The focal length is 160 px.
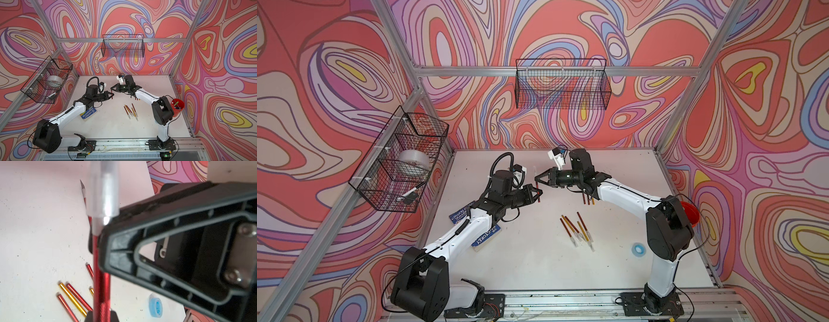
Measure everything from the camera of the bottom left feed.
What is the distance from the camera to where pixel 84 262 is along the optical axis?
325mm

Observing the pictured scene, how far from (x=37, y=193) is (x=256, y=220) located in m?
0.289

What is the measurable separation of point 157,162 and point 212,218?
75.6 centimetres

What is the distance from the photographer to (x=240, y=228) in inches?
3.65

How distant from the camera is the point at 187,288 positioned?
0.273 ft

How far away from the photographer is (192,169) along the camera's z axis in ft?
2.266

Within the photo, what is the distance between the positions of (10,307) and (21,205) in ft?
0.470

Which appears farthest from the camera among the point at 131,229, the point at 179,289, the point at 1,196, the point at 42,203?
the point at 42,203

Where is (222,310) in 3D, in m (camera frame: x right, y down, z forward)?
(0.048, 0.033, 0.098)

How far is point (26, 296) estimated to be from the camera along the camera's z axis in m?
0.221

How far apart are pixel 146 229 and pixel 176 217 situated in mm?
15

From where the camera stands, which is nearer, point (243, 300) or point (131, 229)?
point (131, 229)

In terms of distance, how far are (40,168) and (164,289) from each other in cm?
30.3

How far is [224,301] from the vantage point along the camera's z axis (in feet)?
0.298

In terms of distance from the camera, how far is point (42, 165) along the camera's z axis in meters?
0.278

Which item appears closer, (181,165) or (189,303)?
(189,303)

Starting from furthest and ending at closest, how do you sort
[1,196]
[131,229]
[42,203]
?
[42,203] → [1,196] → [131,229]

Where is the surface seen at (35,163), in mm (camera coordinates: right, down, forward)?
(-172, -135, 266)

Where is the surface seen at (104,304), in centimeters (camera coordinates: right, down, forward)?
(-1.1, 2.5, 7.2)

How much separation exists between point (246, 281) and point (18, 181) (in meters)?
0.298

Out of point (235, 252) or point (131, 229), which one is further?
point (235, 252)

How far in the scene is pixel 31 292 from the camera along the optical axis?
228 mm

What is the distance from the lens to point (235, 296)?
0.099 m
